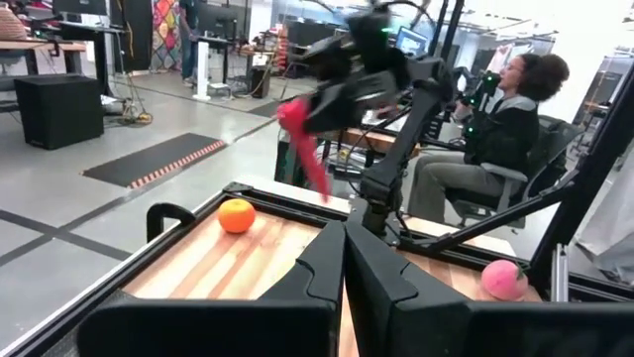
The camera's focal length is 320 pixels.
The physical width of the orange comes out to 0.075 meters.
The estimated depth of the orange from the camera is 0.662 meters.
